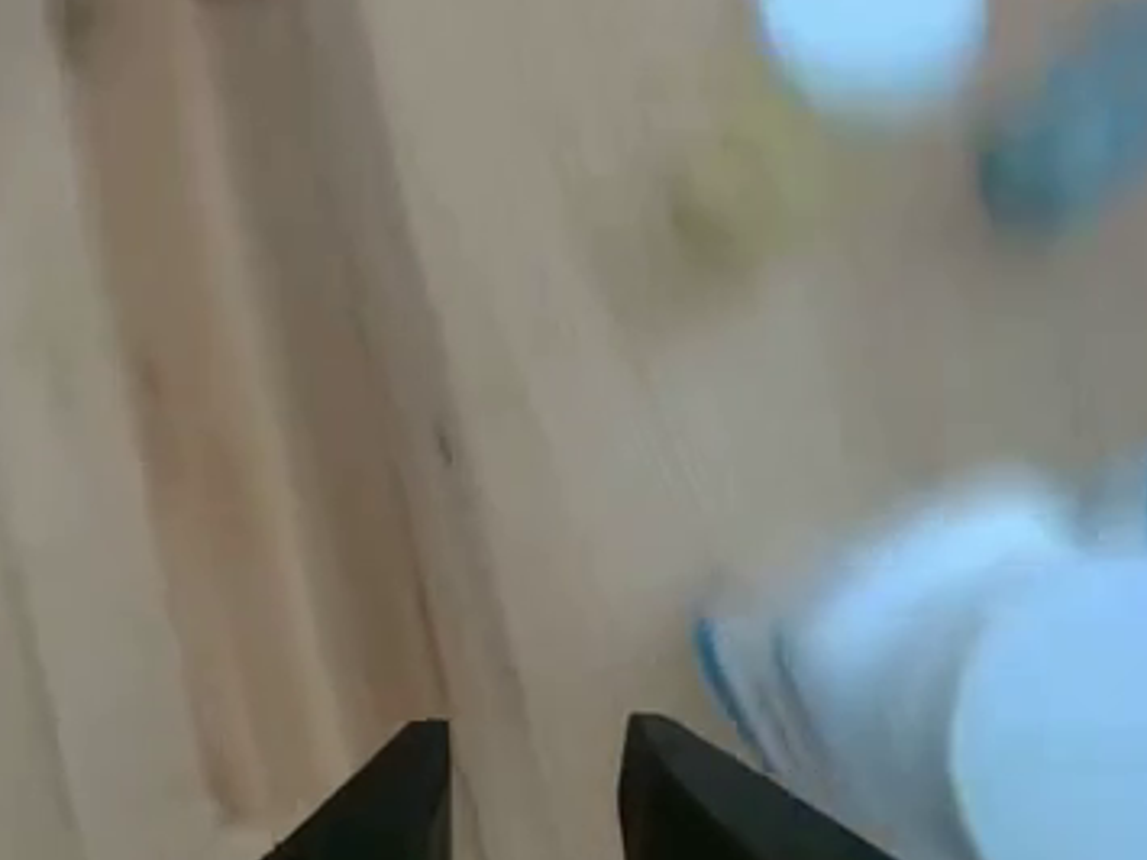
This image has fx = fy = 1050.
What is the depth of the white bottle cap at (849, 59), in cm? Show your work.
Actual span: about 3.3 cm
Edge pixels: (777, 59), (977, 59)
Apparent span = 977 - 777 = 200 px
Depth = focal length * actual span / apparent span = 1050 * 3.3 / 200 = 17.3 cm
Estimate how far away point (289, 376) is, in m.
0.321
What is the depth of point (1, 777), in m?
0.323
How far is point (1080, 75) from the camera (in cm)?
16.6
